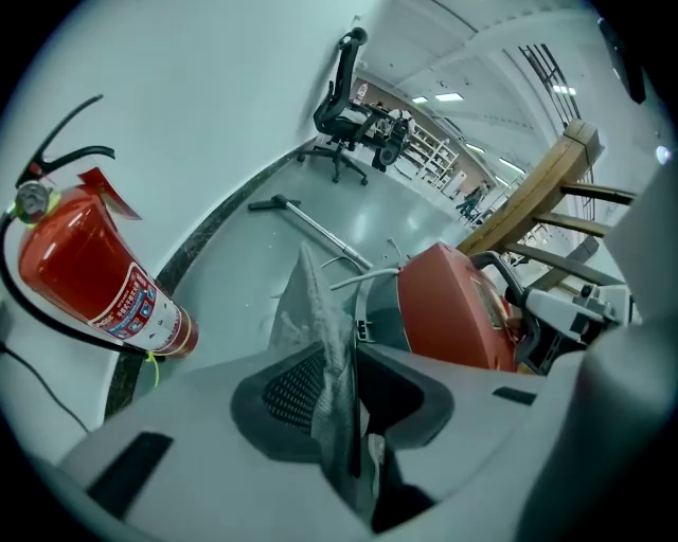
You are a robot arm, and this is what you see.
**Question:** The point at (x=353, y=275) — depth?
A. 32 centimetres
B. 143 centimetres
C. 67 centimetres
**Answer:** C. 67 centimetres

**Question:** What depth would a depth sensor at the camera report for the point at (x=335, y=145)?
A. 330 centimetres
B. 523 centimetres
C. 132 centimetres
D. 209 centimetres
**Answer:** C. 132 centimetres

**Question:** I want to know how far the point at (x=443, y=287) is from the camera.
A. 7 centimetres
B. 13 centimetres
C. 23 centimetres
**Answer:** B. 13 centimetres

